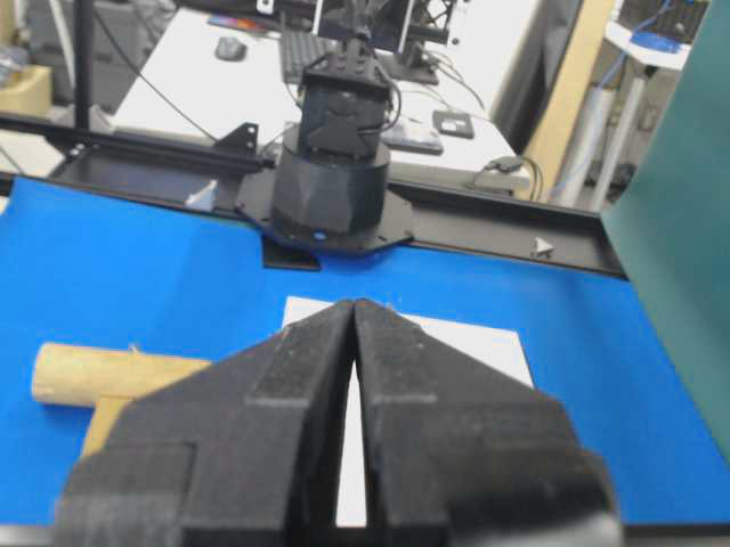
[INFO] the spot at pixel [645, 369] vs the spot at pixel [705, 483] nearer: The spot at pixel [705, 483].
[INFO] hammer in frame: Yes.
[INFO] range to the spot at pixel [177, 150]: 0.884 meters.
